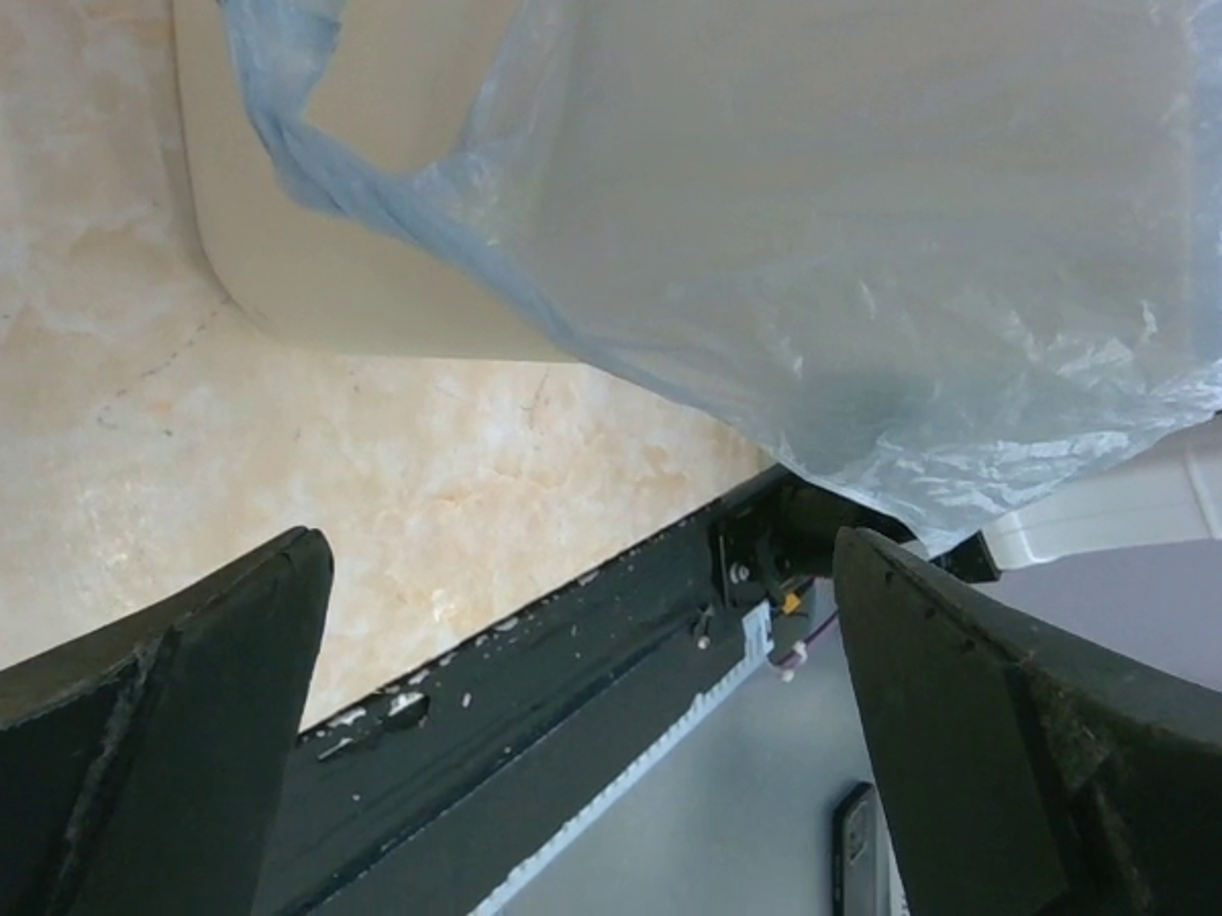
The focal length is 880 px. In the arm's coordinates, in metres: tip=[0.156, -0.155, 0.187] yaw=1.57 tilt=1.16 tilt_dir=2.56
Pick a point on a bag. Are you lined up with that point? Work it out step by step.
Bag: at (841, 180)
Going straight down, the gripper lands at: (107, 491)
Offset right in the picture ~ 0.020 m
Offset up in the picture ~ 0.059 m
Picture right, in the arm's axes = (cos(yaw), sin(yaw)) = (cos(1.57), sin(1.57)) = (0.001, 1.000)
Picture up, in the arm's axes = (-sin(yaw), cos(yaw)) = (-1.000, 0.001)
Move = offset right * picture right + offset up * picture up = 0.020 * (0.001, 1.000) + 0.059 * (-1.000, 0.001) = (-0.059, 0.020) m
Target = tip + move = (0.156, -0.155) + (-0.059, 0.020) = (0.097, -0.135) m
Distance to move = sqrt((-0.059)**2 + 0.020**2) = 0.062 m
Lined up (within 0.02 m)? 0.062 >= 0.02, so no
